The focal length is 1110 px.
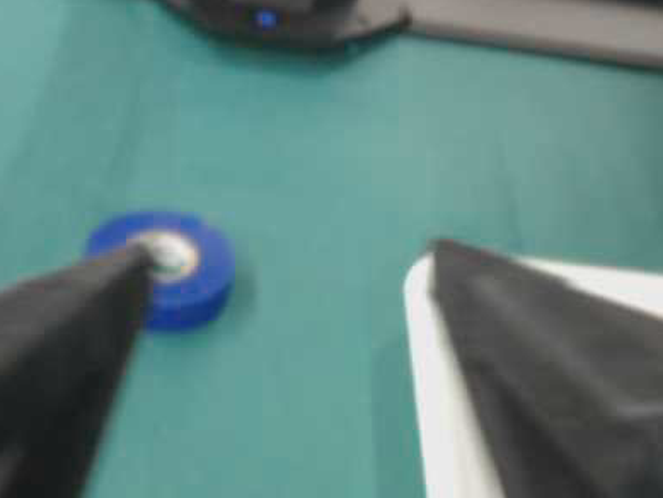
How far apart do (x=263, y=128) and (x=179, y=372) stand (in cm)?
21.8

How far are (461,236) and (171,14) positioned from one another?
0.283 m

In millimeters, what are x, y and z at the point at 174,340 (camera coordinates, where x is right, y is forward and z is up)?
(-74, 519, -43)

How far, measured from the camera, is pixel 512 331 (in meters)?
0.136

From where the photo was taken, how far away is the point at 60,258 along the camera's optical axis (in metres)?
0.550

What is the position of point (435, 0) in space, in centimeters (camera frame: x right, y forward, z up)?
(8.1, 85.6, 19.3)

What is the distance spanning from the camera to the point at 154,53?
2.376 feet

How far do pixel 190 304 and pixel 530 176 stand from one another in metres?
0.267

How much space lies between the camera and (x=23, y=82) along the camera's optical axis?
0.668 m

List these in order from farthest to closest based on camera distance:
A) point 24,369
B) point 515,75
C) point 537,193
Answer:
point 515,75, point 537,193, point 24,369

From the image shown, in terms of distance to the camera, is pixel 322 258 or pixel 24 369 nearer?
pixel 24 369

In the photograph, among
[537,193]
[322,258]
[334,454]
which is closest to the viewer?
[334,454]

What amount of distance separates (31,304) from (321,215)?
49.9 centimetres

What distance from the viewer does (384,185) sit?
2.138ft

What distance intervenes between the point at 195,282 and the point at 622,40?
47.8 cm

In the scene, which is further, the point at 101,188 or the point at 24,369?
the point at 101,188

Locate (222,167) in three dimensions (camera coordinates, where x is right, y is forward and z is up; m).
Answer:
(-0.063, 0.636, 0.047)

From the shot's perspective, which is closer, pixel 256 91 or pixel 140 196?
pixel 140 196

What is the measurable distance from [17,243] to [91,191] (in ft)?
0.191

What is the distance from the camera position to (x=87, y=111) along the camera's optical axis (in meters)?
0.657

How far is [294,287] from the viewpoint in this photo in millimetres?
565

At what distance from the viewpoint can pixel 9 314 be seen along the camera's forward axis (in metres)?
0.116

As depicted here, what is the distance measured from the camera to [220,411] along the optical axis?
1.610 ft
